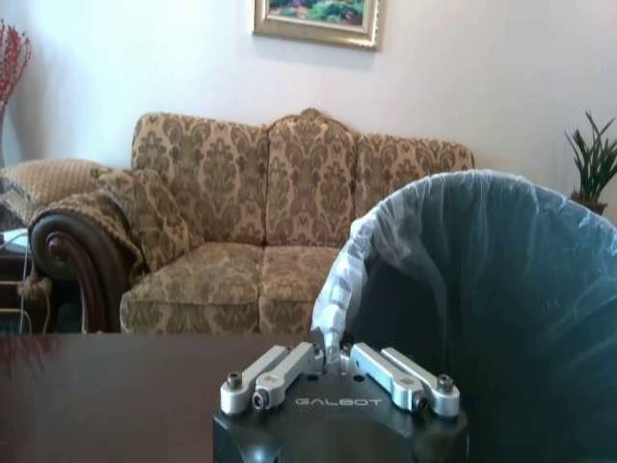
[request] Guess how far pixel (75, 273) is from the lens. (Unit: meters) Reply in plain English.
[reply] About 1.20 m.
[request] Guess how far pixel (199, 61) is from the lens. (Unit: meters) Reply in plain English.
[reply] About 1.99 m.
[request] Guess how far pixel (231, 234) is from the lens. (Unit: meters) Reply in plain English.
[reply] About 1.79 m.
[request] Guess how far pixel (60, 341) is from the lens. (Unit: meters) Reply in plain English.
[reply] About 0.80 m.
